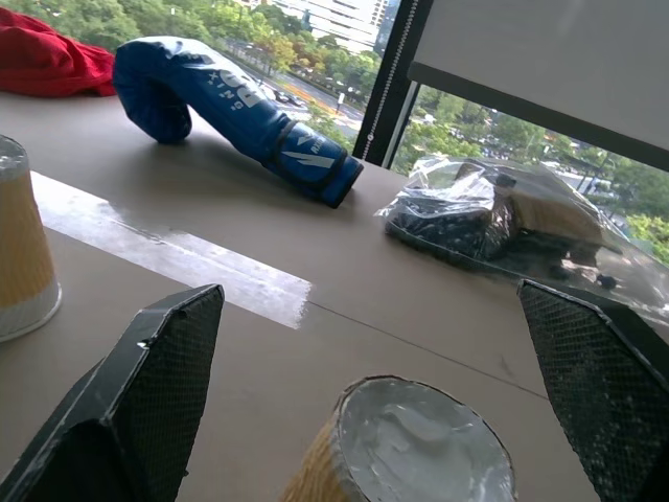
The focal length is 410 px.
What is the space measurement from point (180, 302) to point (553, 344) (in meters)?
0.08

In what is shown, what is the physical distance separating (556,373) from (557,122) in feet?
2.37

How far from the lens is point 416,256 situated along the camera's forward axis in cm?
38.8

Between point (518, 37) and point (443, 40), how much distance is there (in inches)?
4.43

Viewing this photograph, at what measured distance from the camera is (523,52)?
63.7 cm

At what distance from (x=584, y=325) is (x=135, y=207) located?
317 millimetres

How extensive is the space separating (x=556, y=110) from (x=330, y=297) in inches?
23.30

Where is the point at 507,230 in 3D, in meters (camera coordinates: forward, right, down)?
(0.393, 0.171, -0.019)

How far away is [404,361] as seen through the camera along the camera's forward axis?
25.1 cm

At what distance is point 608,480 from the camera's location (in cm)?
6.9

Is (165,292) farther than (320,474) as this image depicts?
Yes

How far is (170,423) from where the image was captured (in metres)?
0.07

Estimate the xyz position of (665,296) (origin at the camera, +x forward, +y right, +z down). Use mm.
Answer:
(392, 324, 44)

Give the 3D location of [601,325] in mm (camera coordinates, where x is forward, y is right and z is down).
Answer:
(72, 48, 13)

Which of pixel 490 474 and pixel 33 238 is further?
pixel 33 238

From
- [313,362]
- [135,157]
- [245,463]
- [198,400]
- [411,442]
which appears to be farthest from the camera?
[135,157]

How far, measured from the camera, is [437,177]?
1.482 feet

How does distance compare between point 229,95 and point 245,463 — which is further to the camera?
point 229,95

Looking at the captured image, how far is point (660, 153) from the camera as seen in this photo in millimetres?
664

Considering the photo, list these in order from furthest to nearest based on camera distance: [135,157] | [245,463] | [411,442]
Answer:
[135,157]
[245,463]
[411,442]

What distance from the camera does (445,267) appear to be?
385mm

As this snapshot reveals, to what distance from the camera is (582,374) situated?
0.08m

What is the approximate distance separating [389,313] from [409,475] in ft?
0.64
